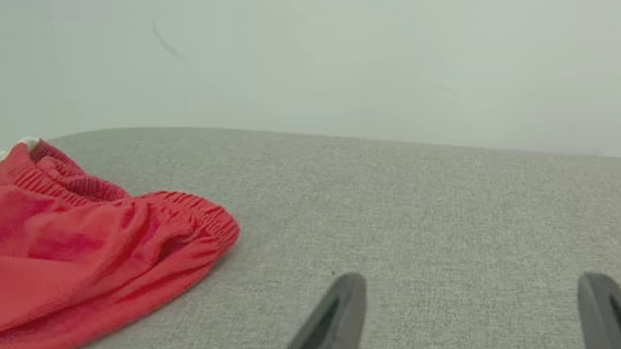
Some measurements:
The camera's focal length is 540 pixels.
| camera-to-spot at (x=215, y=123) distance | 60 centimeters |
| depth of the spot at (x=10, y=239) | 28 centimeters |
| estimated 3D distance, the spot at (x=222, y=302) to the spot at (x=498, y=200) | 16 centimeters |
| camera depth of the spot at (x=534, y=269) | 25 centimeters |
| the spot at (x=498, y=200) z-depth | 31 centimeters |
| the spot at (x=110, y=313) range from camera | 24 centimeters |
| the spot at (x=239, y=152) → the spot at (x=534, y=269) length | 23 centimeters |
